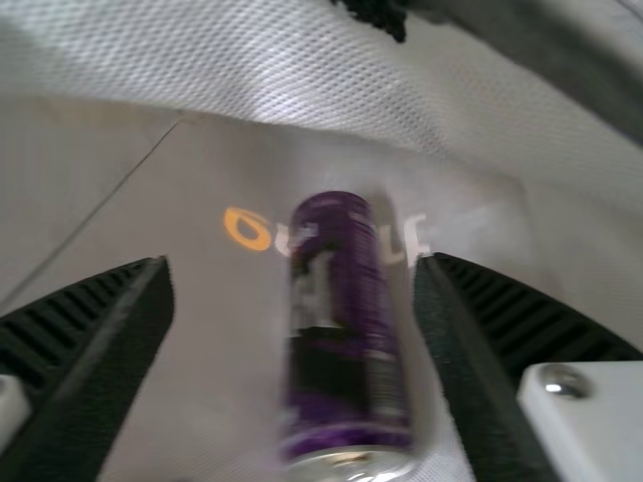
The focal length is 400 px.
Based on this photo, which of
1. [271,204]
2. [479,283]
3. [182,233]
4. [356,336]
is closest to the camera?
[479,283]

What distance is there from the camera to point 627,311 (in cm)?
25.0

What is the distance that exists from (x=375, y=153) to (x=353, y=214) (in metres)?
0.100

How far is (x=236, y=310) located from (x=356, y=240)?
0.280ft

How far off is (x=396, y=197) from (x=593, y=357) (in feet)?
0.792

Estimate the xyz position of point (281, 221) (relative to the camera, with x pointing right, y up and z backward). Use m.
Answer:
(-0.030, 0.014, -0.295)

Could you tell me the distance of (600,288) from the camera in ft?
0.851

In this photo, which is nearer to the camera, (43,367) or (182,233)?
(43,367)

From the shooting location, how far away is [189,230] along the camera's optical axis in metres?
0.258

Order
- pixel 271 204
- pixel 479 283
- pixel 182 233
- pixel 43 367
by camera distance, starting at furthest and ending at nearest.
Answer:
1. pixel 271 204
2. pixel 182 233
3. pixel 479 283
4. pixel 43 367

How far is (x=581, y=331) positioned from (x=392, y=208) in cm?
22.8

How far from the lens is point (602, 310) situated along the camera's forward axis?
0.252m

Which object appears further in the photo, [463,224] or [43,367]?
[463,224]

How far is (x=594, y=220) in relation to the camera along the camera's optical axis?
28.4 centimetres

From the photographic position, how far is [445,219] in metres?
0.296

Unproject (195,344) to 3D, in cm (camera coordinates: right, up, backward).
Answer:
(-7.1, -5.8, -21.9)

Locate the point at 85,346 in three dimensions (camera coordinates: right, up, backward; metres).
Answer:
(-0.046, -0.021, -0.077)

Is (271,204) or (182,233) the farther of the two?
(271,204)

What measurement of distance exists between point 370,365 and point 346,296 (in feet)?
0.125

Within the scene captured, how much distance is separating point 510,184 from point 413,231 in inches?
3.53

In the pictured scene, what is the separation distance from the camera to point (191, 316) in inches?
8.97

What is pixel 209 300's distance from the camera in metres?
0.239

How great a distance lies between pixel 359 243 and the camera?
0.783 feet
